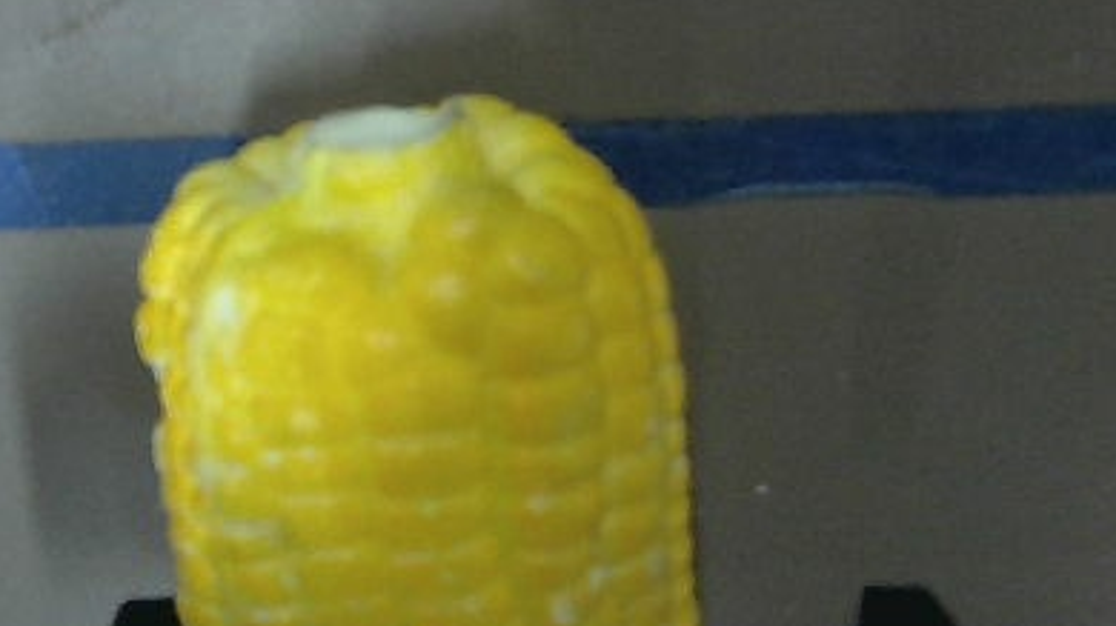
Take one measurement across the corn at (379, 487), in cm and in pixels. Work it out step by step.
Actual size ≈ 4.9 cm
Endpoints: (167, 502), (683, 467)
Size in the image = √((683 - 167)² + (502 - 467)²) = 517 px
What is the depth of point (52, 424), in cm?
16.3
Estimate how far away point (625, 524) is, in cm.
12.3
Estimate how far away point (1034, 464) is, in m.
0.16
